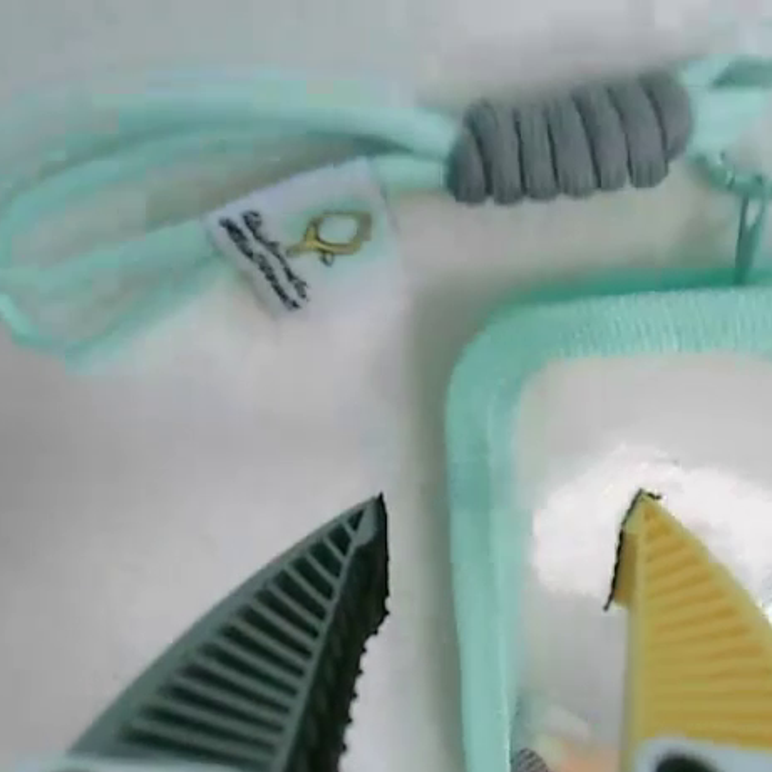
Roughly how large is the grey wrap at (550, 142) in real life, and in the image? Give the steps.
True size ~ 4.3 cm
Opposite edges: (450, 157), (691, 123)
Apparent size = sqrt((691 - 450)**2 + (157 - 123)**2) = 243 px
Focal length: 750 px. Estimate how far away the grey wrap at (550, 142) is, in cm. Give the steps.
Depth = focal length * true size / apparent size = 750 * 4.3 / 243 = 13.3 cm
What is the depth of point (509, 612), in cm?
17.8
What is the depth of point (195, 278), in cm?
14.6
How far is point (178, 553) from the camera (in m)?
0.167
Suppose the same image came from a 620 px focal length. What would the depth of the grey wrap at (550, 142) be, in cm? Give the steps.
Depth = focal length * true size / apparent size = 620 * 4.3 / 243 = 11.0 cm
